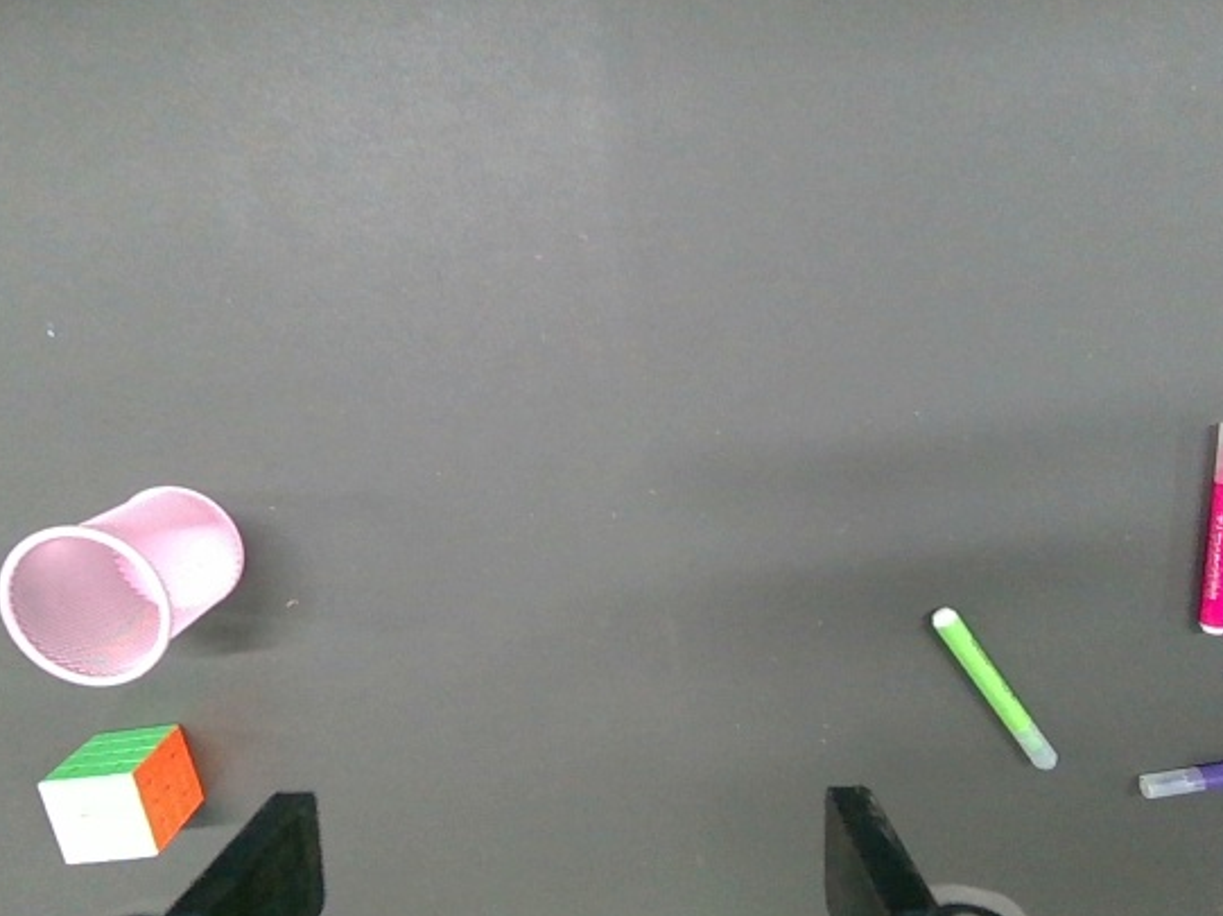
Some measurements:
open gripper how much for the pink cup? Measure in m.
around 0.083 meters
What depth would a depth sensor at the camera report for the pink cup? Measure in m.
around 0.505 meters
How far off is the cube from whoever took this picture? Measure in m.
around 0.534 meters
